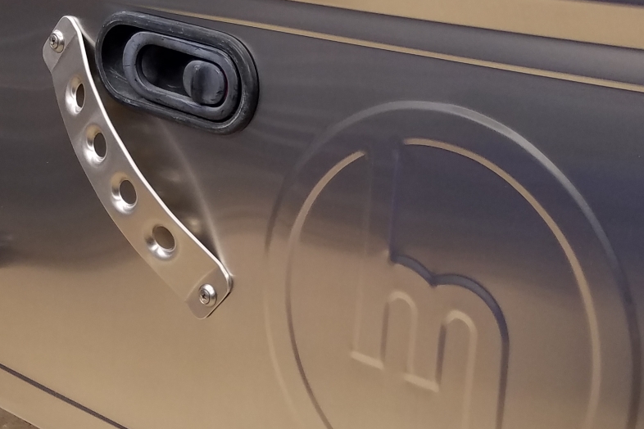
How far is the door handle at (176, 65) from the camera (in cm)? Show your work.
Opposite edges: (95, 47), (257, 93)
True span ≈ 11.5 cm
Span in the image = √((257 − 95)² + (93 − 47)²) = 168 px
Focal length ≈ 990 px
Distance from the camera = focal length × true span ÷ span in the image = 990 × 11.5 ÷ 168 = 67.8 cm
